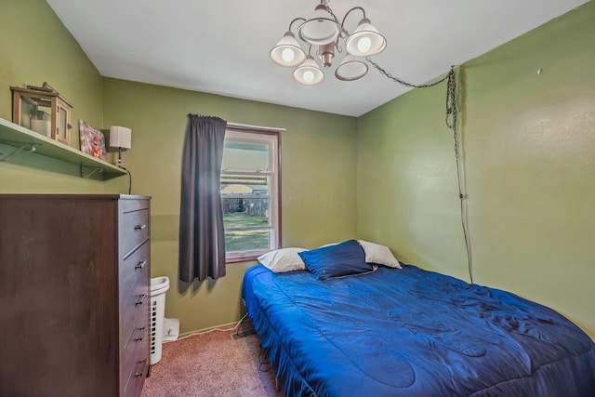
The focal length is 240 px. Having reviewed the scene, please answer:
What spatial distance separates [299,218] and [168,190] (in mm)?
1474

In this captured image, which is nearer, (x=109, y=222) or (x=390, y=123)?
(x=109, y=222)

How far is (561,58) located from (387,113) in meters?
1.46

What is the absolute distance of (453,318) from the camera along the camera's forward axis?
146 centimetres

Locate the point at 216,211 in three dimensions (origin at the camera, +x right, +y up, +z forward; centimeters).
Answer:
(-84, -13, 247)

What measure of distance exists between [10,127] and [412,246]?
2916 mm

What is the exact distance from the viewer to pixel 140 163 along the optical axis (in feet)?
7.62

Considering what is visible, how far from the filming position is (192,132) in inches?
96.2

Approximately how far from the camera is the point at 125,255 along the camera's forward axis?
3.86ft

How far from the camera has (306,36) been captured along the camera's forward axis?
1273 millimetres

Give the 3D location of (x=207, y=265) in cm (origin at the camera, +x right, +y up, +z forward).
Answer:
(-91, -68, 244)

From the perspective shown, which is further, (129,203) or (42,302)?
(129,203)

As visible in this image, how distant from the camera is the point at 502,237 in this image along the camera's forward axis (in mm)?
1820

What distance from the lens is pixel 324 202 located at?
3.13m

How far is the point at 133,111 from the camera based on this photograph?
2299 millimetres

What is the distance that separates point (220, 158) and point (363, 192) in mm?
1870

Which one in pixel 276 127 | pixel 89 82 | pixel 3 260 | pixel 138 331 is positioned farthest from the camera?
pixel 276 127

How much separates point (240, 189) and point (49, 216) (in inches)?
74.1

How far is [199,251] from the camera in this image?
2.39 metres

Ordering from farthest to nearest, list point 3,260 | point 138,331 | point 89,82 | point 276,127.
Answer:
point 276,127
point 89,82
point 138,331
point 3,260

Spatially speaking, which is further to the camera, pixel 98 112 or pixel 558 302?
pixel 98 112

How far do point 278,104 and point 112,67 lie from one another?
5.18 ft

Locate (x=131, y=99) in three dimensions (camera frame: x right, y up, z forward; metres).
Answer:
(-1.58, 0.95, 2.30)
